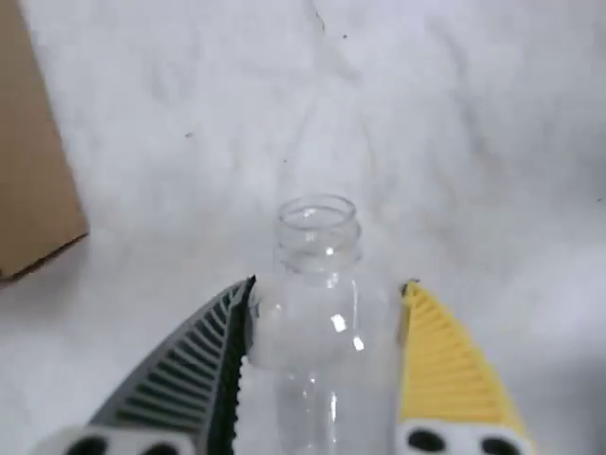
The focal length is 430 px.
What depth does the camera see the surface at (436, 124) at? 163 mm.
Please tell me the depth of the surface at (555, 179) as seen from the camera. 170 mm.
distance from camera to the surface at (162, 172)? 165 mm.
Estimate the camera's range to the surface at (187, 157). 163 mm.
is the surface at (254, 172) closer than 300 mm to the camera Yes.
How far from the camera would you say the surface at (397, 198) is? 169 mm.
